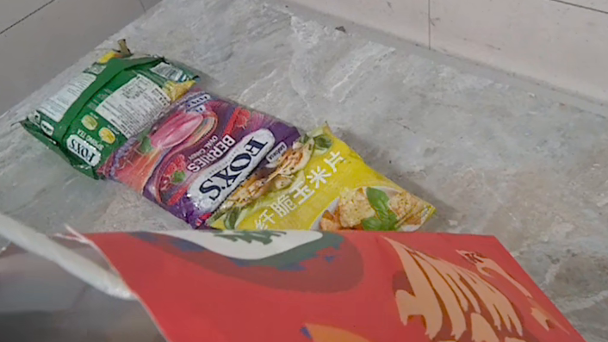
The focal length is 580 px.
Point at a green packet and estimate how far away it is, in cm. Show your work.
Position in the image: (116, 97)
Endpoints: (60, 151), (153, 56)
Size in pixels = sqrt((153 - 60)^2 + (151 - 56)^2) = 133 px
Real size: about 13.8 cm
Distance = focal length * real size / size in pixels = 580 * 13.8 / 133 = 60.2 cm
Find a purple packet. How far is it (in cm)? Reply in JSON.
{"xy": [214, 140], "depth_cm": 56.2}
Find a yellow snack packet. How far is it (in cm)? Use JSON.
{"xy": [323, 190], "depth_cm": 48.1}
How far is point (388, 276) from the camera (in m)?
0.166
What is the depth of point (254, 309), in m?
0.117
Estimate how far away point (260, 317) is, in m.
0.115
